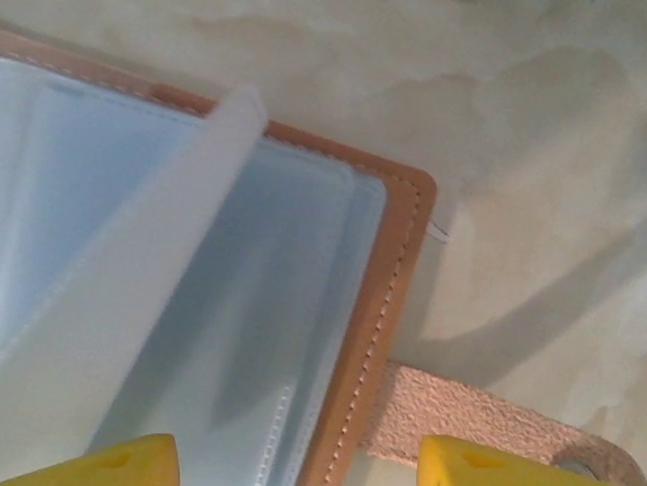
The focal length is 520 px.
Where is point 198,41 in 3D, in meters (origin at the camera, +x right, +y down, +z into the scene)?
(-0.023, -0.036, 0.094)

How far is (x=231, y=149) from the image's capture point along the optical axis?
0.09 meters

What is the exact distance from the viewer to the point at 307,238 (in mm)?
101

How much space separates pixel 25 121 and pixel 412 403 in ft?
0.32

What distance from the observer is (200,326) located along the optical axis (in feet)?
0.32

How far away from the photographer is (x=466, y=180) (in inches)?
4.39

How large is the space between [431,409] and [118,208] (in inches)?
3.14

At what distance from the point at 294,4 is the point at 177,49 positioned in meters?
0.02

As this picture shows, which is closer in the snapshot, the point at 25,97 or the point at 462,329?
the point at 25,97

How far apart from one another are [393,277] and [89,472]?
66 millimetres

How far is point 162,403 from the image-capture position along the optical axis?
9.9cm

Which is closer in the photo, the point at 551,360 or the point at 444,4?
the point at 444,4

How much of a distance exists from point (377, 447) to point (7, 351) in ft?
0.26

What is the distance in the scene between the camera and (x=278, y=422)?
10.6cm

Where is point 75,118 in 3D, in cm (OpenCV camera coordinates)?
(-4.2, -2.1, 8.6)

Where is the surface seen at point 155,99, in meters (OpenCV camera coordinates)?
(-0.030, -0.026, 0.093)

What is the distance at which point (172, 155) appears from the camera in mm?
89

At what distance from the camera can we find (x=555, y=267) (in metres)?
0.12

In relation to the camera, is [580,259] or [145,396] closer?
[145,396]

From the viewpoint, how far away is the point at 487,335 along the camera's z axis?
119 mm

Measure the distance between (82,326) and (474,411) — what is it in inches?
3.44
